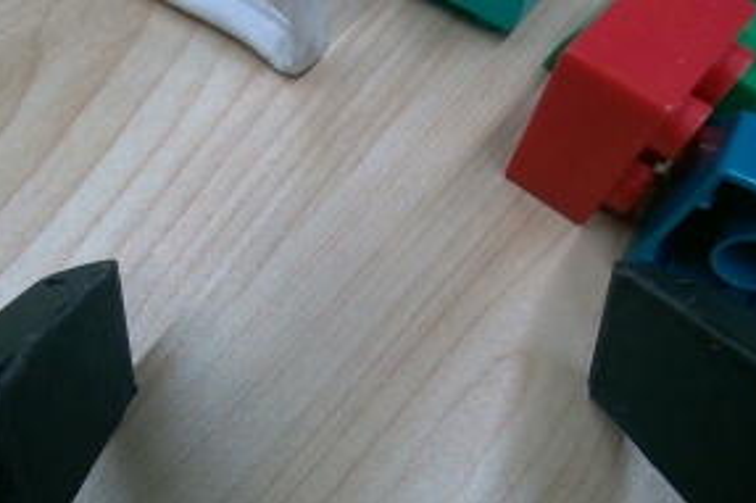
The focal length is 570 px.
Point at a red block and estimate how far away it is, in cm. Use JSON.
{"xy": [654, 61], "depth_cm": 8.8}
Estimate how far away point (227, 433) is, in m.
0.10
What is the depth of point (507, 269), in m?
0.11
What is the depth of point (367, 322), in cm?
10.5
